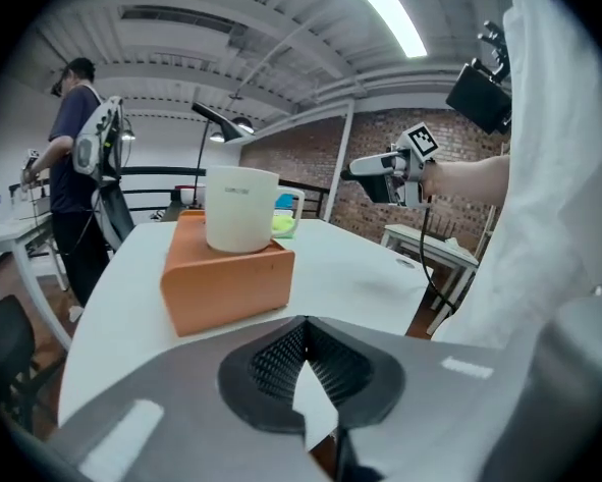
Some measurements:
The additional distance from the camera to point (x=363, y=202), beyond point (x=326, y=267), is 1.92 meters.
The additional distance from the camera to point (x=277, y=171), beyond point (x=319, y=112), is 1.31 meters.
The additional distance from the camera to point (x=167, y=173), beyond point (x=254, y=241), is 0.99 meters.
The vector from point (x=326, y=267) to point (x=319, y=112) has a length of 3.67 meters.
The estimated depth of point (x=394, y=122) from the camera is 1.68 meters.
